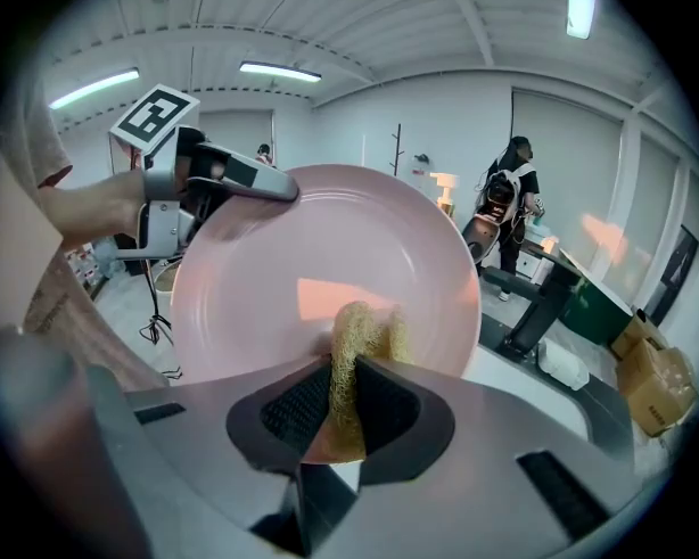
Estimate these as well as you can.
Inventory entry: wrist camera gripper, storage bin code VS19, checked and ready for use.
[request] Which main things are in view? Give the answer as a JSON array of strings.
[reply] ["pink plate", "yellow sponge", "grippers", "black-and-white marker", "people", "cardboard boxes", "ceiling lights"]
[request] Less than 100 cm between the lens and point (235,133)?
[reply] No
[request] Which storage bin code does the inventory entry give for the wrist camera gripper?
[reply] The storage bin code is VS19.
[request] The sponge located at (360,334) is how far from the camera? Roughly is fine.
[reply] 10 cm
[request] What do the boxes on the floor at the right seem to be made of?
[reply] Brown cardboard
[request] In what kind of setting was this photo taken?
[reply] An indoor workspace or lab
